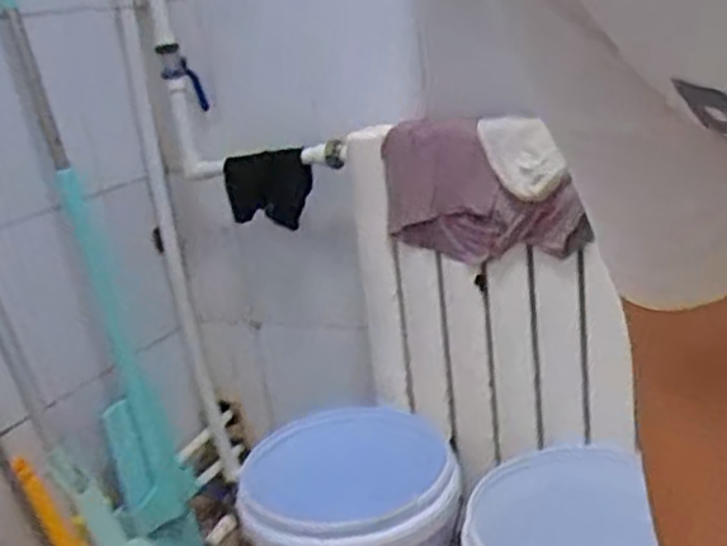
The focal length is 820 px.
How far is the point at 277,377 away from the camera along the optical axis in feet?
5.016

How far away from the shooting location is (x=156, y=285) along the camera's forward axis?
4.797ft

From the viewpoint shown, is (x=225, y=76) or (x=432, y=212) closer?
(x=432, y=212)

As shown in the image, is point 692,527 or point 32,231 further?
point 32,231

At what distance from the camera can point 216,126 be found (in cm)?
141.4

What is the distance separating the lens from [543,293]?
3.709 feet

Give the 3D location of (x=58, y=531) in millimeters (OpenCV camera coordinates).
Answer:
(-476, 404, 1269)

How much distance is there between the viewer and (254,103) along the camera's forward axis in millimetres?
1430

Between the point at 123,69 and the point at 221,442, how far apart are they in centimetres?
72.3

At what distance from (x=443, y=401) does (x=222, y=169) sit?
0.543 meters

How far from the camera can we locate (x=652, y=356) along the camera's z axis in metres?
0.405

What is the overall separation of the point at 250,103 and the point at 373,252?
0.374m

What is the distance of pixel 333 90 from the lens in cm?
143.7

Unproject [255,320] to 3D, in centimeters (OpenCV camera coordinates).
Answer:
(-20.1, 8.9, 152.4)

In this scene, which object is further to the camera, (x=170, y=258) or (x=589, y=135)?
(x=170, y=258)

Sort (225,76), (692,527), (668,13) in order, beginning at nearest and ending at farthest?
(668,13) < (692,527) < (225,76)

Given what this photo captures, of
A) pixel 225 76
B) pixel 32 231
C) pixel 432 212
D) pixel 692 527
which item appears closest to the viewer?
pixel 692 527

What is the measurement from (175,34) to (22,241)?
432 millimetres

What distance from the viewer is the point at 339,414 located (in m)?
1.290

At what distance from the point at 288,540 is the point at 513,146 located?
2.046ft

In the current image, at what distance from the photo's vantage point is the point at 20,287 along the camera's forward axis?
121.3 cm

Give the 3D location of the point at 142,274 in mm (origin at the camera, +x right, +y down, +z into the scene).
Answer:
(-387, 3, 1427)

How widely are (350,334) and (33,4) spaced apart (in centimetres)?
70.5
